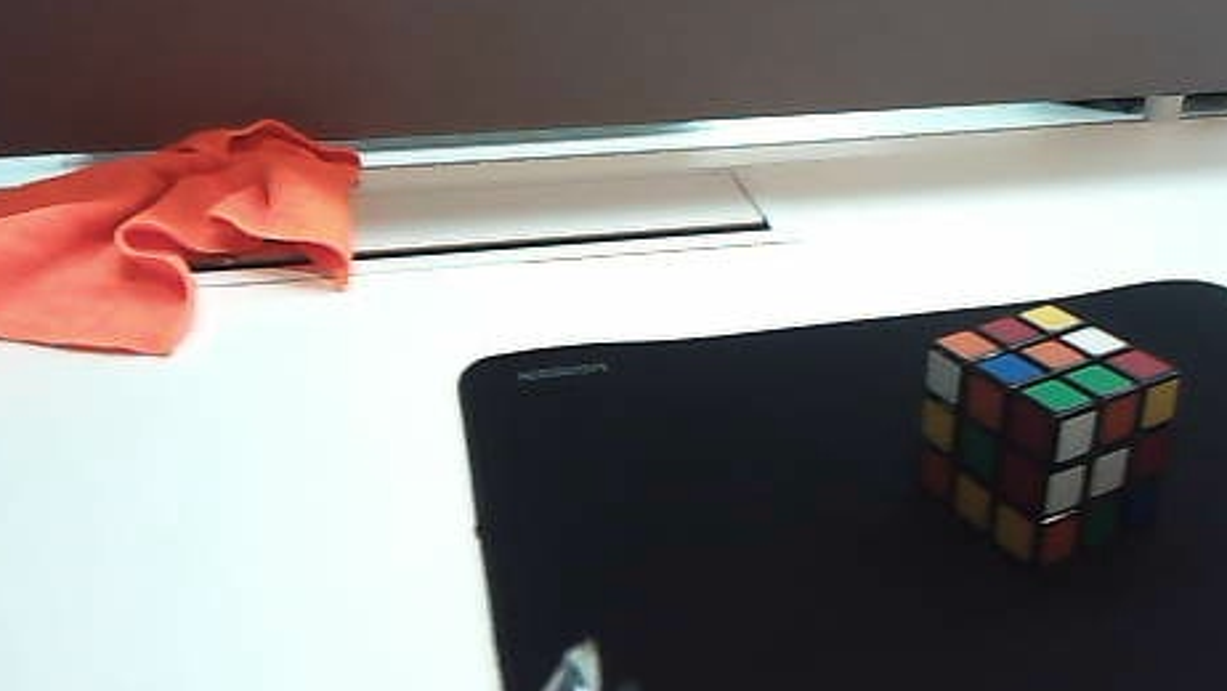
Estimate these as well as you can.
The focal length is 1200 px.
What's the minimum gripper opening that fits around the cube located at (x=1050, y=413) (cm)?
About 8 centimeters, judging by the image.

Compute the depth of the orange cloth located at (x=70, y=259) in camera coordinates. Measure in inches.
The camera is 22 inches from the orange cloth located at (x=70, y=259).

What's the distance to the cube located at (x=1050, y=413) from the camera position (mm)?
Looks like 360 millimeters.

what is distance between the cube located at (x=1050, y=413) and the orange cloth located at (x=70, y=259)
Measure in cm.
It's about 45 centimeters.

